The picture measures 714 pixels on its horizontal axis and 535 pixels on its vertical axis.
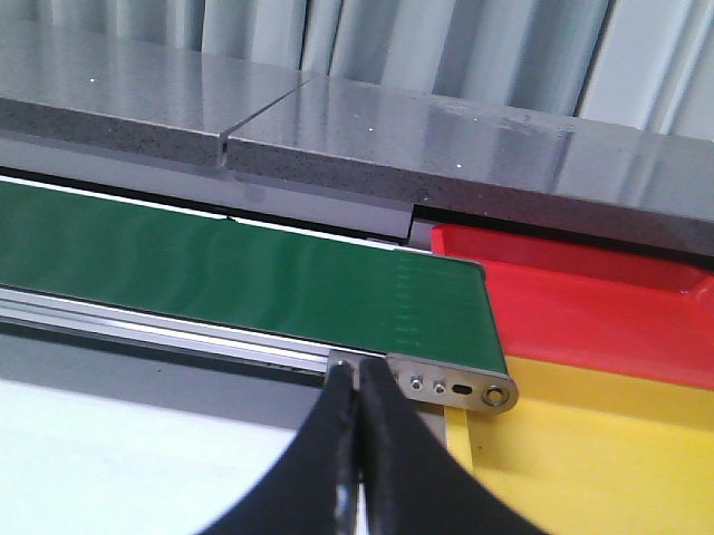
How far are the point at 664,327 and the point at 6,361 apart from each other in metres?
0.58

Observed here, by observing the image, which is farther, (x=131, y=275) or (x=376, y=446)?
(x=131, y=275)

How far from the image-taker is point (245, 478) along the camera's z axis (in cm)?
32.4

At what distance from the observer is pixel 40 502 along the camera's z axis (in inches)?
11.50

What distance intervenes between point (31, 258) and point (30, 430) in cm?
11.6

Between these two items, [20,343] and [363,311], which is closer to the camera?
[363,311]

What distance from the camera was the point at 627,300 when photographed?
596 millimetres

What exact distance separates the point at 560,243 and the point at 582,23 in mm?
649

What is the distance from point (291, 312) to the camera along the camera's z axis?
1.174ft

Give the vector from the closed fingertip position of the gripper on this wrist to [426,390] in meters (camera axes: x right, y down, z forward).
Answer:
(0.039, 0.049, 0.211)

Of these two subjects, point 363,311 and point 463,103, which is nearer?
point 363,311

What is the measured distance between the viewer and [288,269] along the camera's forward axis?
411 mm

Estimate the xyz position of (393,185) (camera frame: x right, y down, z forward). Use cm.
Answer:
(3.6, -8.0, 61.6)

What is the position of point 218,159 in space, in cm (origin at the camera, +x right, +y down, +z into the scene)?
(-16.5, -11.1, 63.4)

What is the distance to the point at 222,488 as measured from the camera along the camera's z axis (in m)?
0.32

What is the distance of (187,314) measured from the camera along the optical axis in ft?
1.12

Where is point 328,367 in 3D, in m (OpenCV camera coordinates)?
(-0.020, 0.068, 0.334)

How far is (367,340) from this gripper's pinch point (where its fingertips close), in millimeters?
225

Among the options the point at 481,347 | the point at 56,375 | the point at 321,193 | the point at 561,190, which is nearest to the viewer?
the point at 481,347

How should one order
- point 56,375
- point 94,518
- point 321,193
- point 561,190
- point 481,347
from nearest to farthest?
point 94,518, point 481,347, point 56,375, point 561,190, point 321,193

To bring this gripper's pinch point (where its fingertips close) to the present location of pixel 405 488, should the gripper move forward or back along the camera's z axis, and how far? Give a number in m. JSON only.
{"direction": "back", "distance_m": 0.047}

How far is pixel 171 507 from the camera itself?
30.0 cm

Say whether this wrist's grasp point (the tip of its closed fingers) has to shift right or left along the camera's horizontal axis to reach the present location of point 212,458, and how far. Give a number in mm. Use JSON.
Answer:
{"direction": "left", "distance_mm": 91}

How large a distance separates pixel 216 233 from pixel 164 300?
0.361 ft

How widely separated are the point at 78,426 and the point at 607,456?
0.34 meters

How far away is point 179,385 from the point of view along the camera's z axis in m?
0.39

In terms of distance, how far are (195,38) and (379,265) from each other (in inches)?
35.37
